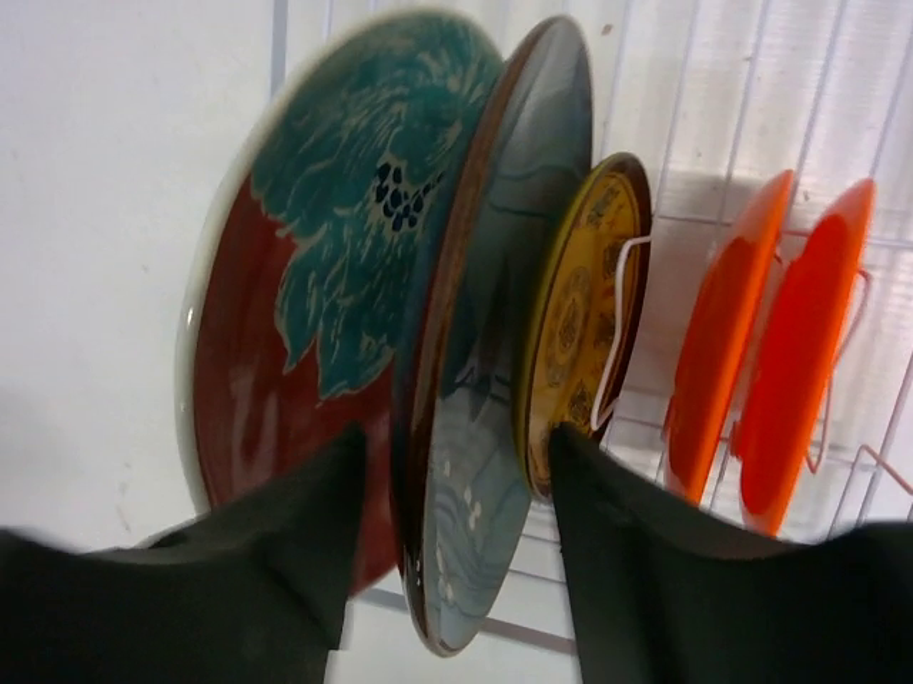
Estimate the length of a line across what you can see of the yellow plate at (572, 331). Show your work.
True size ≈ 13.8 cm
Edges: (533, 491), (631, 156)
Size in the image = √((631 − 533)² + (491 − 156)²) = 349 px
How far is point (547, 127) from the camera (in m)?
0.18
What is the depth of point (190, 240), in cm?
36.0
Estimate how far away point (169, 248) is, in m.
0.37
